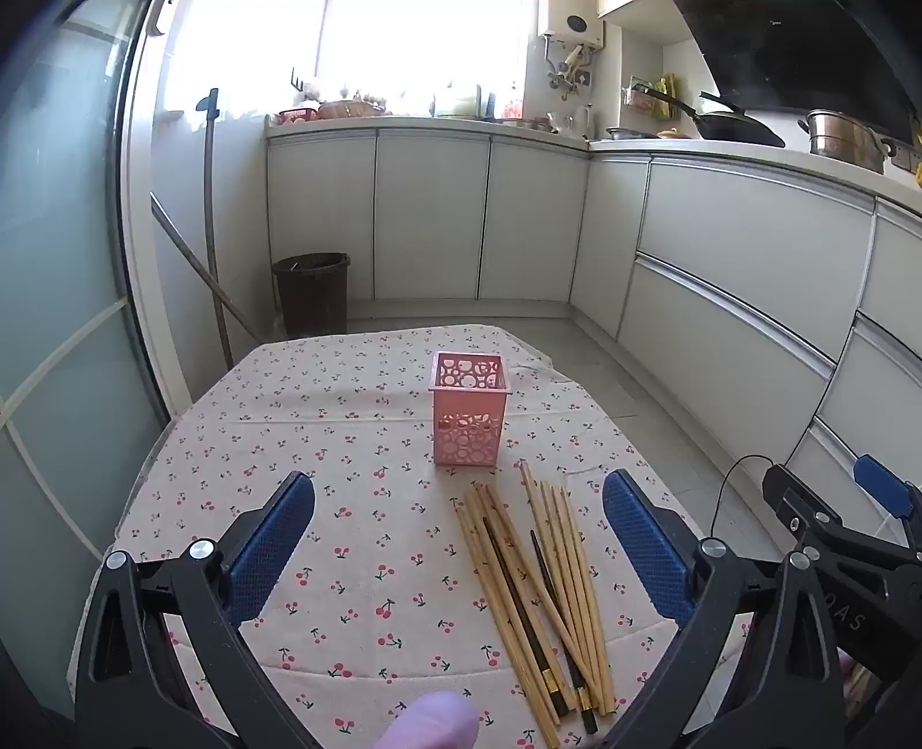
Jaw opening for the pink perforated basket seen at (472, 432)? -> 2.7 inches
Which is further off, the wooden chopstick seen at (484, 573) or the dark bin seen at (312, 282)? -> the dark bin
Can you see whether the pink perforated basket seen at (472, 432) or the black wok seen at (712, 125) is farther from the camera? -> the black wok
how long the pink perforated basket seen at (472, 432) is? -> 4.7 inches
